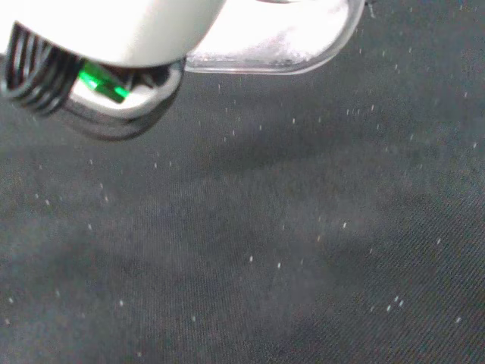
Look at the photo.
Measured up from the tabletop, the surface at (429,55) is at 0.0 inches.
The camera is 4.0 inches above the tabletop.
